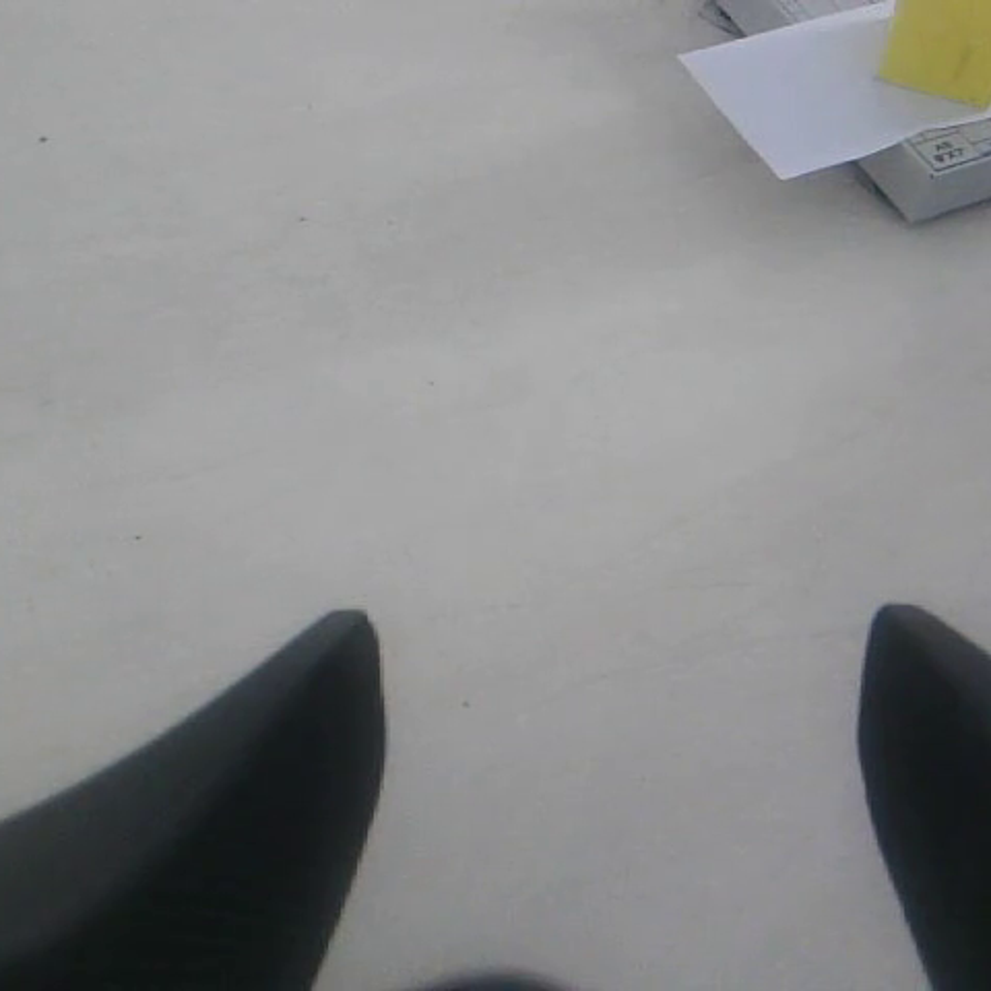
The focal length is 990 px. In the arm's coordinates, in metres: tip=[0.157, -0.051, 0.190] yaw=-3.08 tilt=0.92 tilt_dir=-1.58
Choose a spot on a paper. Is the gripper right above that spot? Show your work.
Paper: pixel (800, 91)
Where the gripper would land: (517, 929)
Error right in the image ≈ 0.114 m
Error up in the image ≈ 0.383 m
Image right, in the arm's axes = (cos(yaw), sin(yaw)) = (cos(-3.08), sin(-3.08)) = (-0.998, -0.062)
Image up, in the arm's axes = (-sin(yaw), cos(yaw)) = (0.062, -0.998)
Move = error right × image right + error up × image up = 0.114 × (-0.998, -0.062) + 0.383 × (0.062, -0.998) = (-0.090, -0.389) m
Target = tip + move = (0.157, -0.051) + (-0.090, -0.389) = (0.067, -0.440) m
Distance to move = √((-0.090)² + (-0.389)²) = 0.399 m
Lined up (within 0.02 m)? 0.399 ≥ 0.02, so no
